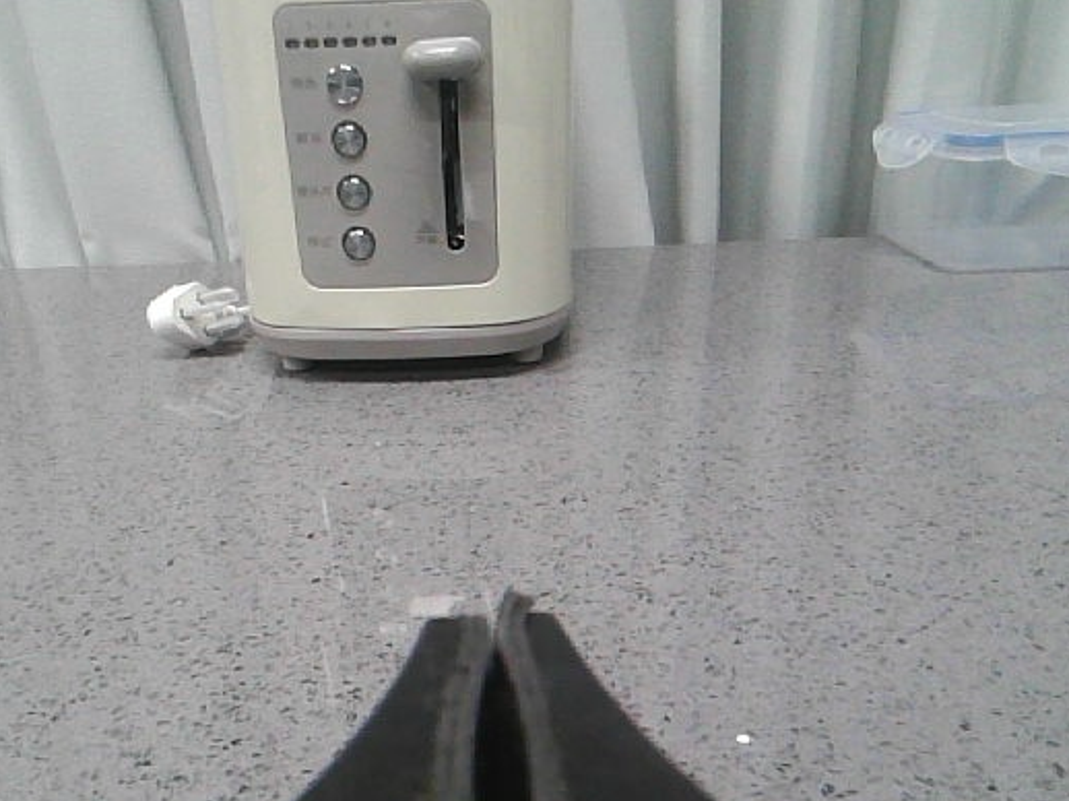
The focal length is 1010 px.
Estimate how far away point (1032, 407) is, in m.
0.395
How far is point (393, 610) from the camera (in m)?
0.282
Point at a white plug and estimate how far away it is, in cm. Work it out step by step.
Location: (195, 316)
Edge pixels: (190, 350), (202, 283)
Apparent span = √((202 - 190)² + (350 - 283)²) = 68 px
Physical span ≈ 3.4 cm
Distance = focal length · physical span / apparent span = 1010 · 3.4 / 68 = 50.5 cm
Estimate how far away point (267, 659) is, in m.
0.263
